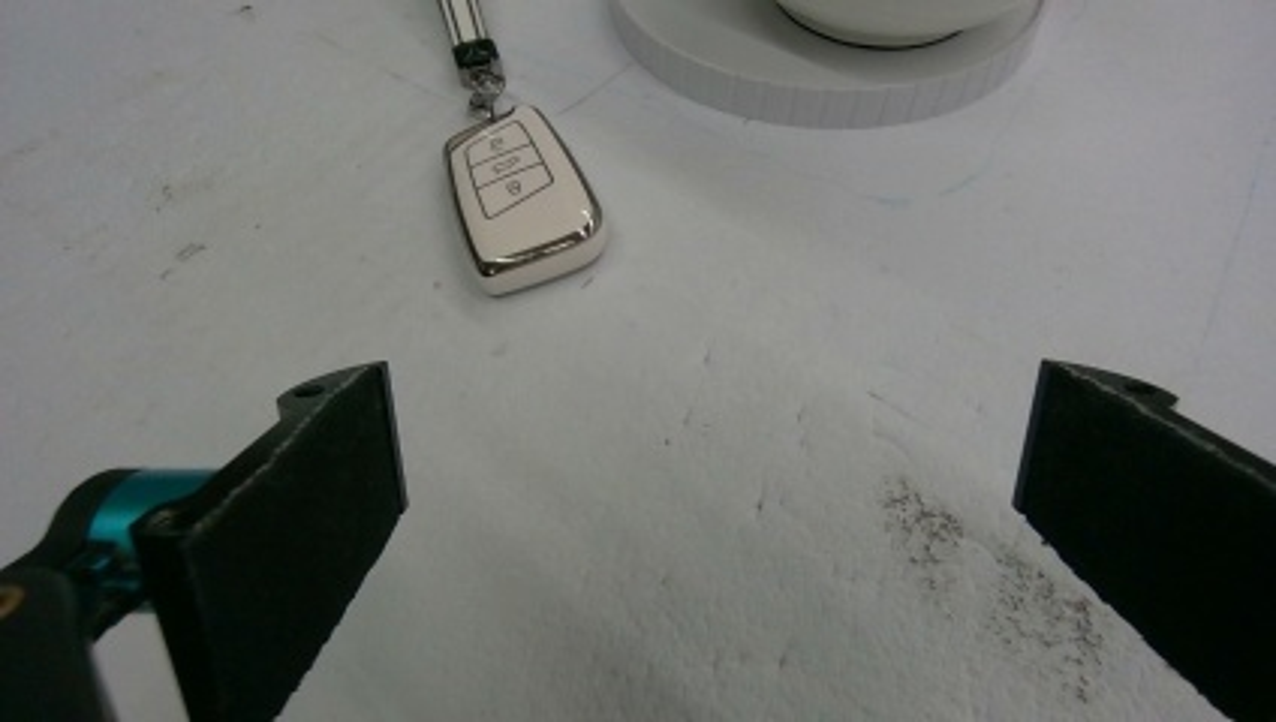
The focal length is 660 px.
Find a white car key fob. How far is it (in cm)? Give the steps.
Position in the image: (528, 209)
Endpoints: (461, 217), (581, 177)
Span in the image = √((581 − 461)² + (217 − 177)²) = 126 px
Physical span ≈ 3.6 cm
Distance = focal length × physical span / span in the image = 660 × 3.6 / 126 = 18.9 cm
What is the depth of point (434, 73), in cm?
24.9
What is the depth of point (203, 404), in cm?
17.2
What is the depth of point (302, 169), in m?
0.222
